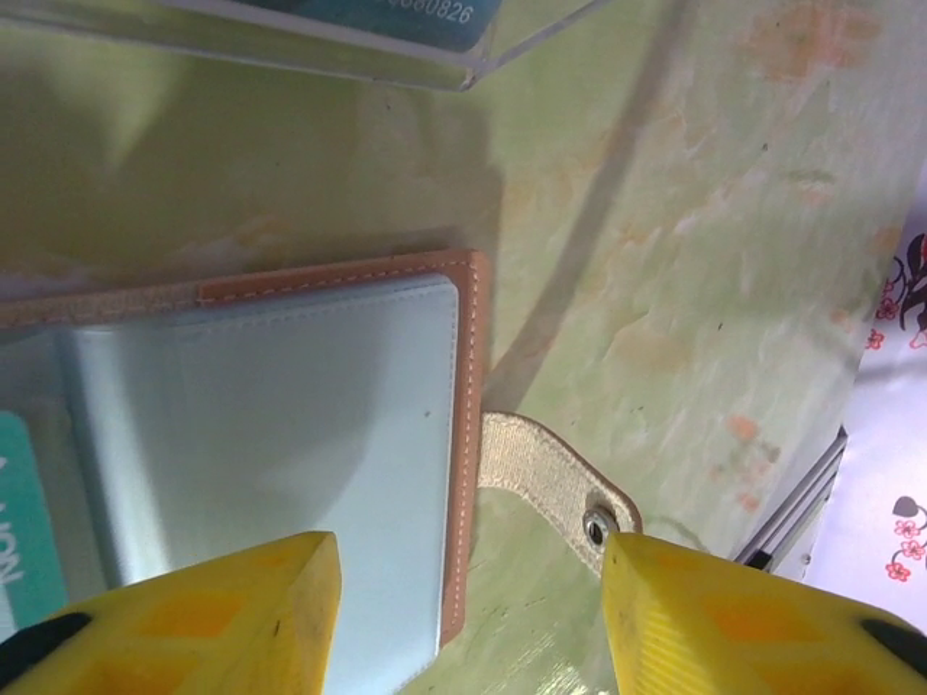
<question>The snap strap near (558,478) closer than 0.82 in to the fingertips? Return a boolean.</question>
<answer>False</answer>
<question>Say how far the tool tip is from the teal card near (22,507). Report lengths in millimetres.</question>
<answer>Approximately 61 mm.</answer>
